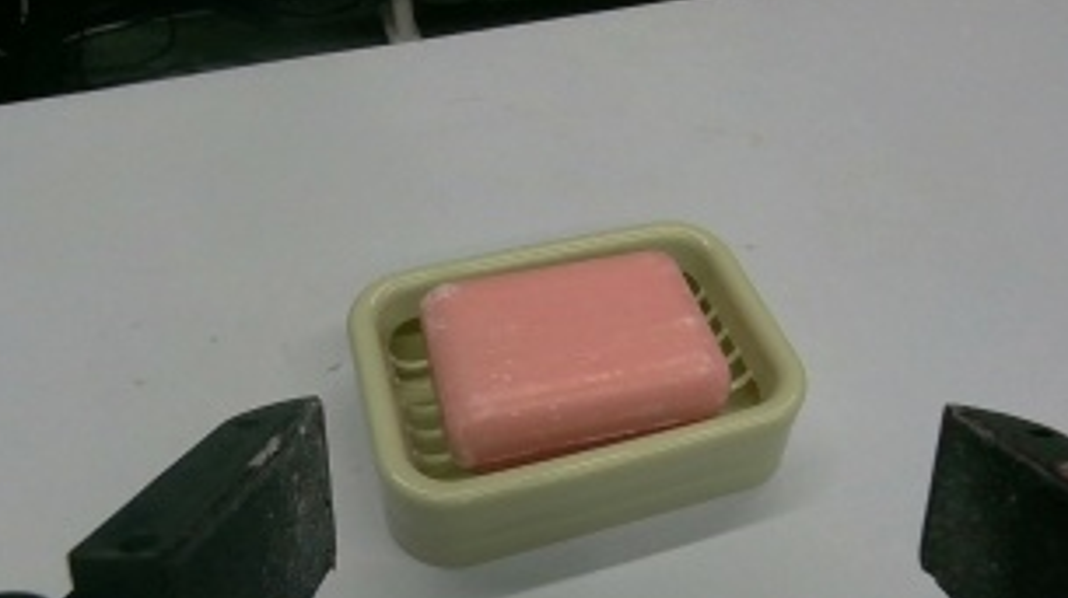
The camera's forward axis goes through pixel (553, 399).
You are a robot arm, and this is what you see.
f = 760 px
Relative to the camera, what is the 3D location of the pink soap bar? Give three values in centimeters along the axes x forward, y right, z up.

[19.9, 0.6, 1.2]

